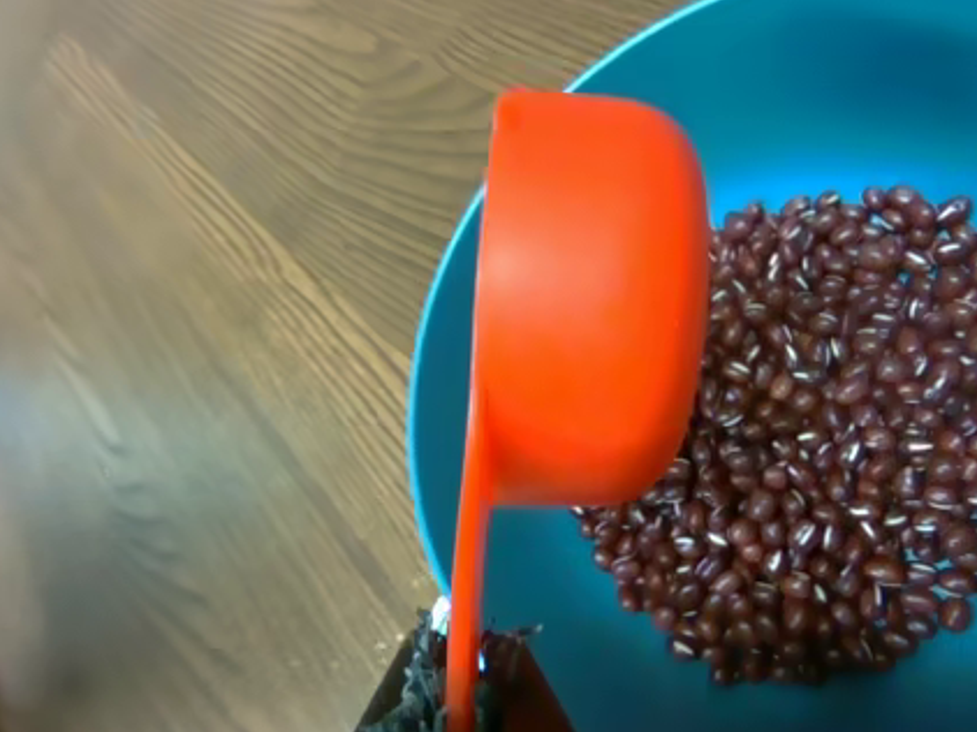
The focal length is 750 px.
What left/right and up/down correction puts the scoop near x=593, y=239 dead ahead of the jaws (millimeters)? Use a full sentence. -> The lateral and vertical move bringing the gripper in line with the scoop near x=593, y=239 is 14 millimetres right and 50 millimetres up.
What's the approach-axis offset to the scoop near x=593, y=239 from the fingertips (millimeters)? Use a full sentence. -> In the gripper's forward direction, the gap from the tips to the scoop near x=593, y=239 measures 20 millimetres.
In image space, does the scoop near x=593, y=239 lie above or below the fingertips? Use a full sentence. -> The scoop near x=593, y=239 appears above the fingertips in the picture.
